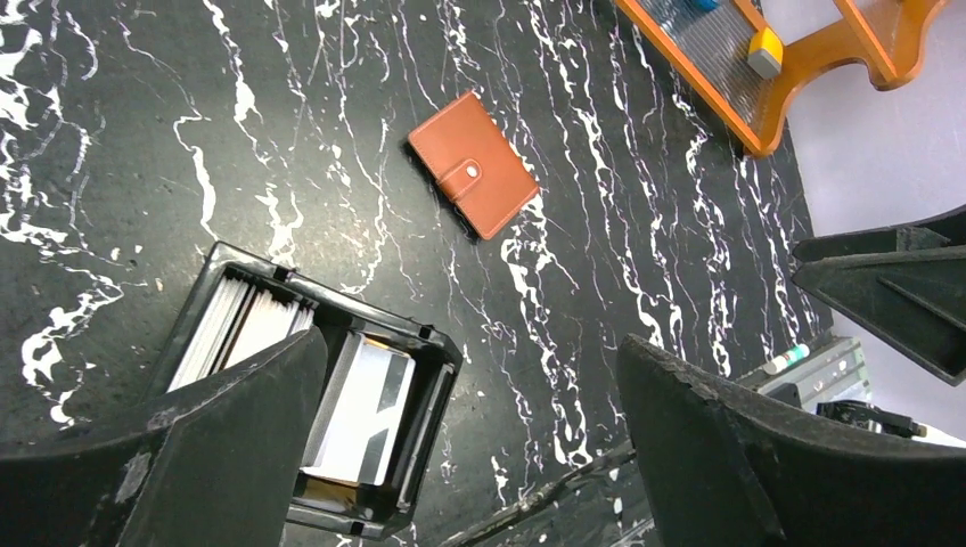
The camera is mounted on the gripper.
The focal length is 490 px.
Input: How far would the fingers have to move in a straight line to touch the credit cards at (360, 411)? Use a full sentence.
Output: The Euclidean distance from the gripper fingertips to the credit cards at (360, 411) is 19.8 centimeters.
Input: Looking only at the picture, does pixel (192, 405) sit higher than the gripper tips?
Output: No.
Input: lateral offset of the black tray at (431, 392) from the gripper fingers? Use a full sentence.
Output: Compared with the fingertips, the black tray at (431, 392) sits off to the side by 2.7 centimeters to the left.
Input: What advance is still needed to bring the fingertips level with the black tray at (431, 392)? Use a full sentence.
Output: Ignoring sideways offset, the black tray at (431, 392) is ahead of the fingertips along the gripper's axis by 7.3 centimeters.
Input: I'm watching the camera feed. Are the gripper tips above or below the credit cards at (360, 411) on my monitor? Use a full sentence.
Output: The gripper tips appear above the credit cards at (360, 411) in the picture.
